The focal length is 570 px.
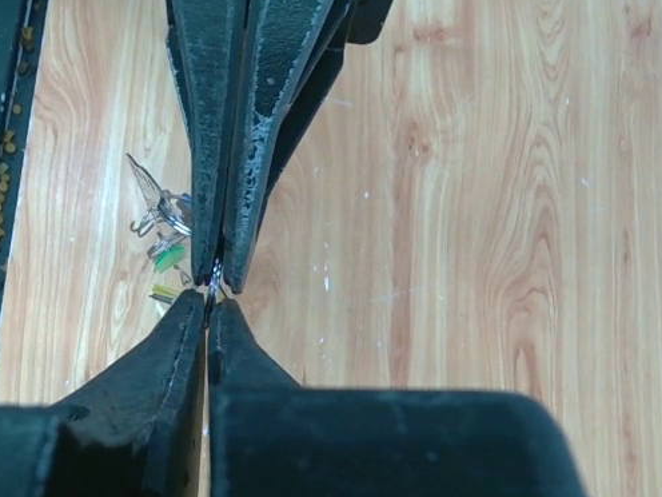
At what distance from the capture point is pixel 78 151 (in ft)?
1.182

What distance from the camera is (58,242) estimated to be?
0.349 meters

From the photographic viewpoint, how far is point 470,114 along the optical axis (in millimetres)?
451

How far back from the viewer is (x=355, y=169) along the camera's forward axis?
1.369ft

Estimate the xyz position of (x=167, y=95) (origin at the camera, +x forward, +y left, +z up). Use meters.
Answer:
(0.383, 0.113, 0.106)

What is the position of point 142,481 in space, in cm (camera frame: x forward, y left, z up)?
(5.3, 1.8, -2.2)

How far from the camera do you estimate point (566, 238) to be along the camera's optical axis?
1.506ft

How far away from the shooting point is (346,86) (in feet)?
1.391

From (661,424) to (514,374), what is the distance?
4.65 inches

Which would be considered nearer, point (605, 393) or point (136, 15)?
point (136, 15)

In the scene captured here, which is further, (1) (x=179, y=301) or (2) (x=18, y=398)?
(2) (x=18, y=398)

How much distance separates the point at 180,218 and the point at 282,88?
27.6cm

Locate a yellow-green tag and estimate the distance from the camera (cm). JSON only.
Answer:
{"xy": [170, 261], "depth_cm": 36.9}

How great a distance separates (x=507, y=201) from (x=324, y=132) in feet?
0.477

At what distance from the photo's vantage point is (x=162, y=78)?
0.384m

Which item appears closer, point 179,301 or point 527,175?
point 179,301

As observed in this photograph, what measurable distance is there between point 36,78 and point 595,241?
0.422 metres

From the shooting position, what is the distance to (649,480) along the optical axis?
17.72 inches
